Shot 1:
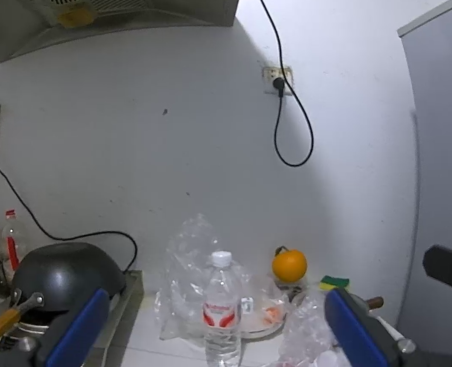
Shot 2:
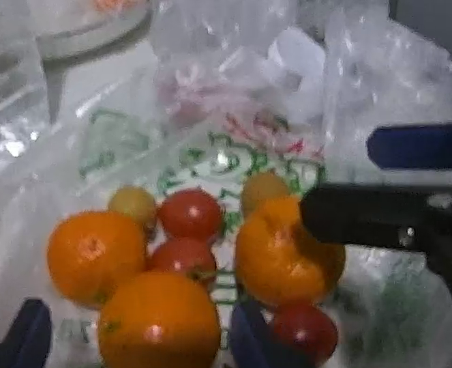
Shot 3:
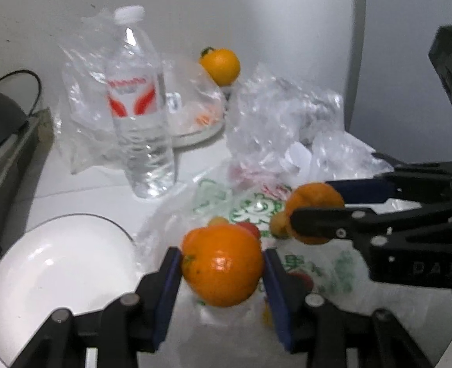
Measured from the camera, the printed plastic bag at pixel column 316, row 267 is 20.9 centimeters away.
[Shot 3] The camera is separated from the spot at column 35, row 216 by 25.7 centimeters.
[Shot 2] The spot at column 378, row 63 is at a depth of 24.4 centimeters.
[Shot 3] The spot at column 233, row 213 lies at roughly 27.0 centimeters from the camera.
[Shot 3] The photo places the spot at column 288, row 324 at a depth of 6.8 centimeters.
